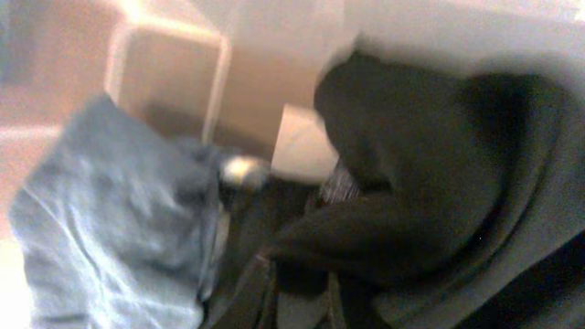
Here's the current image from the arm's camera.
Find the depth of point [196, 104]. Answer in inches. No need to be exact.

about 7 in

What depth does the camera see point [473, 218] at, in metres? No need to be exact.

about 0.10 m

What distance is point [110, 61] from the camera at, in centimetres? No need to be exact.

about 19 cm

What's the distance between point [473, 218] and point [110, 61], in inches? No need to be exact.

about 9 in

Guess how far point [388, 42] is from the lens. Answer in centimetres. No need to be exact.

about 15 cm

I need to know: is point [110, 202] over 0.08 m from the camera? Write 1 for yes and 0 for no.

1

